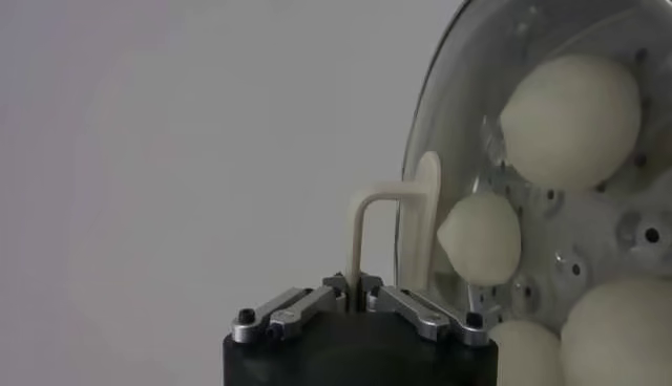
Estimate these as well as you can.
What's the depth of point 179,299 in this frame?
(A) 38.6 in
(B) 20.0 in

B

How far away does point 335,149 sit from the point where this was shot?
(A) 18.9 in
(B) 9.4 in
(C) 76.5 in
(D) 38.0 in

A

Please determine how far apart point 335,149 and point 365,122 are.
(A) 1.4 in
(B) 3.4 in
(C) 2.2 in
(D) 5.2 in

C

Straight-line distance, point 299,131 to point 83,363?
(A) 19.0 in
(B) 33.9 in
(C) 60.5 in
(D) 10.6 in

A

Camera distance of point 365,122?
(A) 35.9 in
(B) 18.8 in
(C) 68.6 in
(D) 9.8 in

B

